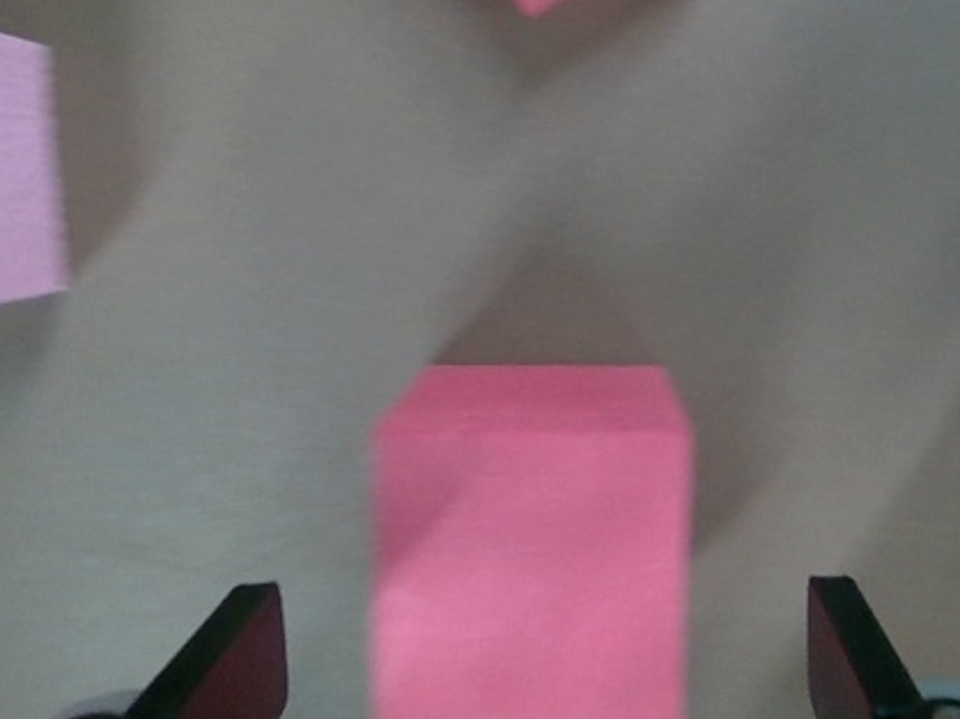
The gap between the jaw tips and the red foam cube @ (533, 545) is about 0.4 inches.
